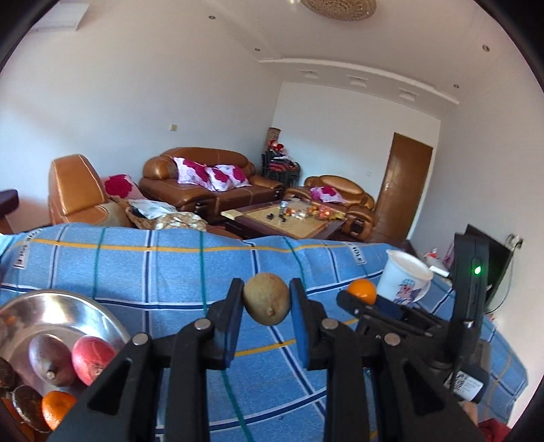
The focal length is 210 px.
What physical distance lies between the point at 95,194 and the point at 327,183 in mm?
3547

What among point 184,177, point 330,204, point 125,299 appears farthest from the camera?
point 330,204

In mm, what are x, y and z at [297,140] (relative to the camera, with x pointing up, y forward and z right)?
(1945, 4085, 669)

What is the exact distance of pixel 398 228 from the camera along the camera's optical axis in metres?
3.585

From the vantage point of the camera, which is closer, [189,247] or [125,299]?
[125,299]

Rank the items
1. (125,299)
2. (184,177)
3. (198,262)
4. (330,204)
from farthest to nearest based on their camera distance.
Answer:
(330,204)
(184,177)
(198,262)
(125,299)

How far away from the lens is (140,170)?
2135 mm

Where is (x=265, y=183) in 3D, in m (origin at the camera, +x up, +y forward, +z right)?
(0.820, 3.386, -0.019)

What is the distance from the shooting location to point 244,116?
3.414 meters

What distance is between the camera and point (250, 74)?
3.011 m

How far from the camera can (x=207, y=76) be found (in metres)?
2.331

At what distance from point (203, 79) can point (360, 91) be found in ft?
10.049

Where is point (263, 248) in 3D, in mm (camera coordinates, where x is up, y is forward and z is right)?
(-25, 331, -5)

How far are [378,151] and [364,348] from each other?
4.298 m

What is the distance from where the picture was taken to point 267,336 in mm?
239

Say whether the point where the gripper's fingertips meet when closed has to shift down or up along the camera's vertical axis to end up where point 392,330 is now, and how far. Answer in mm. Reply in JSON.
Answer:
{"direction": "down", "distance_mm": 38}

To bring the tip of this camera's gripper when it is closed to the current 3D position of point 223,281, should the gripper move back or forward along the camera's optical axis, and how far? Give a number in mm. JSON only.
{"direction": "forward", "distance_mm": 150}

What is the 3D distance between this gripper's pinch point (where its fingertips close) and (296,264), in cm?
21.4

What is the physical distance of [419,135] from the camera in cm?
292.2

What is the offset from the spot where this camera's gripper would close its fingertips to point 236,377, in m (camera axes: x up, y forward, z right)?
(-0.115, 0.045, -0.030)

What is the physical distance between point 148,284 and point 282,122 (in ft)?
15.345

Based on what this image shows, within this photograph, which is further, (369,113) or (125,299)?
(369,113)

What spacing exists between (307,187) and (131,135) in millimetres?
2905

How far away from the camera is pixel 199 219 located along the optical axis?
1.182 m

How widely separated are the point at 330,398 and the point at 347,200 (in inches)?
143.89

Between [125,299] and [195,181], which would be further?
[195,181]

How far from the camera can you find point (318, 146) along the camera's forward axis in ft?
12.853
